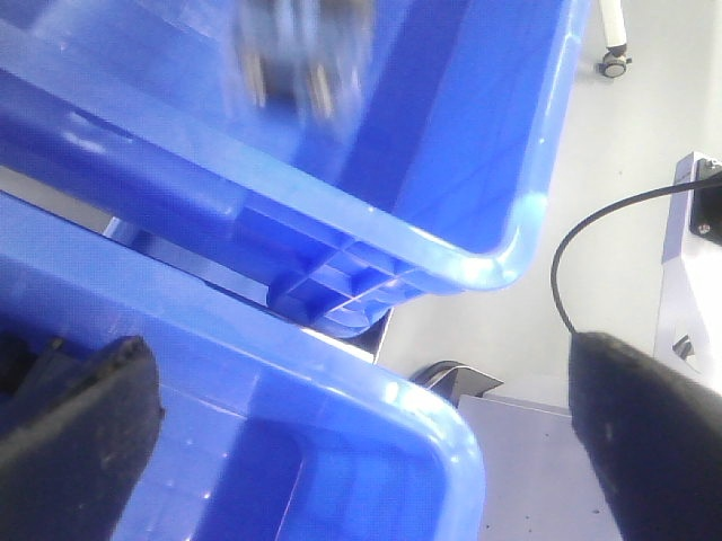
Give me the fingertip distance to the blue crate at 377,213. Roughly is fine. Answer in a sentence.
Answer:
From the end effector fingertips to the blue crate at 377,213 it is 9 centimetres.
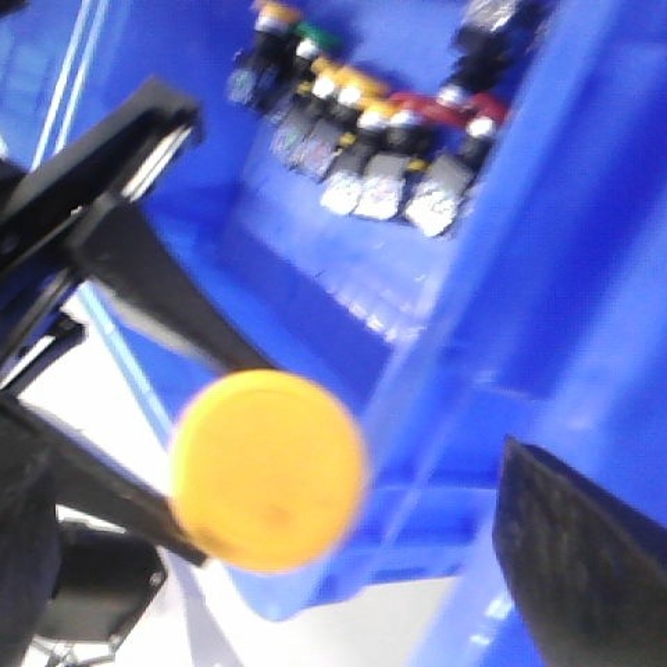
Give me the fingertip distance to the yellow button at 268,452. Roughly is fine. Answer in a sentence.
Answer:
From the end effector fingertips to the yellow button at 268,452 it is 1 centimetre.
